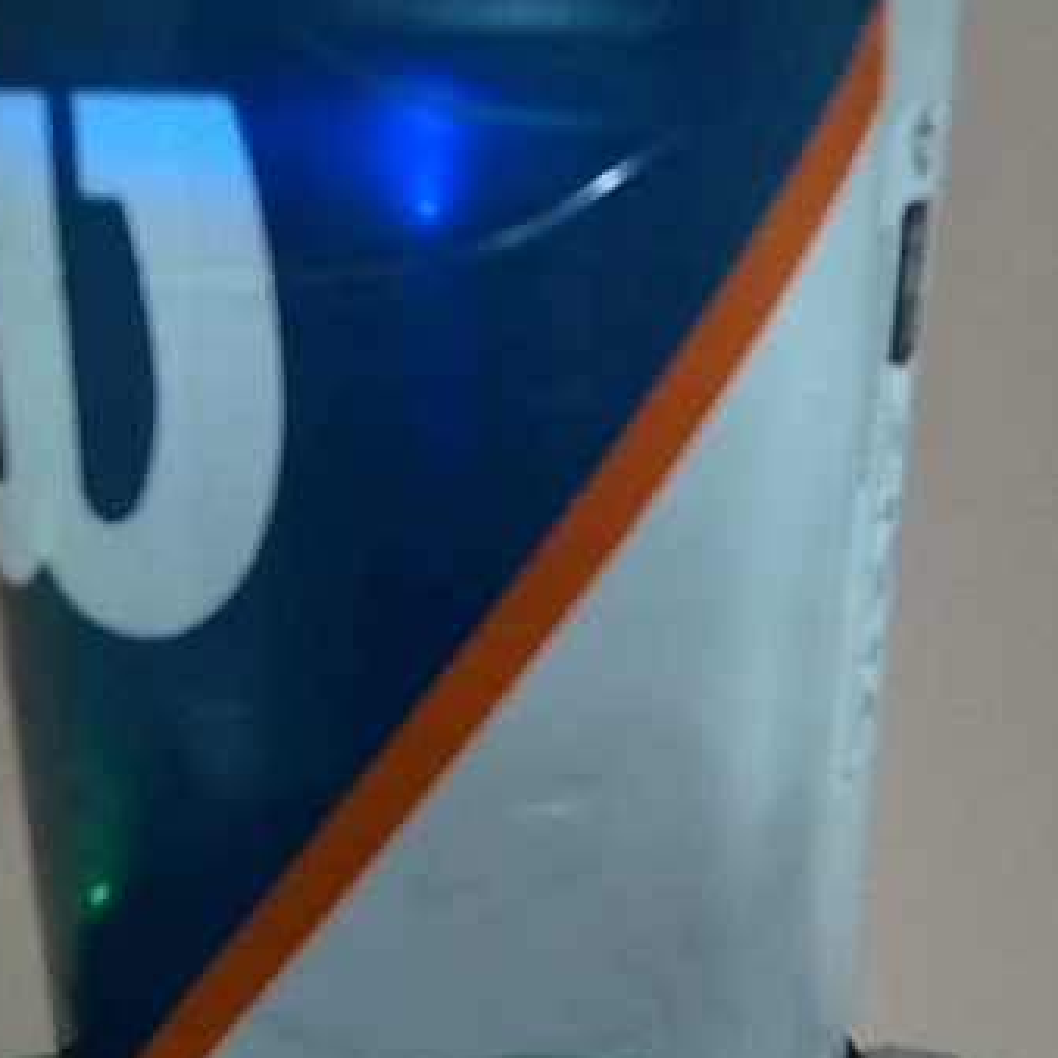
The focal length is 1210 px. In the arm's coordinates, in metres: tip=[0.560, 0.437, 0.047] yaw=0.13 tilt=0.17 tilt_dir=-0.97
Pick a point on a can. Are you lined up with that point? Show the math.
Can: at (438, 151)
Going straight down, the gripper lands at: (472, 799)
Gap right in the picture ≈ -0.002 m
Gap up in the picture ≈ 0.104 m
Picture right, in the arm's axes = (cos(yaw), sin(yaw)) = (cos(0.13), sin(0.13)) = (0.992, 0.130)
Picture up, in the arm's axes = (-sin(yaw), cos(yaw)) = (-0.130, 0.992)
Move = gap right × picture right + gap up × picture up = -0.002 × (0.992, 0.130) + 0.104 × (-0.130, 0.992) = (-0.016, 0.103) m
Goal = tip + move = (0.560, 0.437) + (-0.016, 0.103) = (0.544, 0.540) m
Length of the move = √((-0.016)² + 0.103²) = 0.104 m
Lined up (within 0.02 m)? 0.104 ≥ 0.02, so no
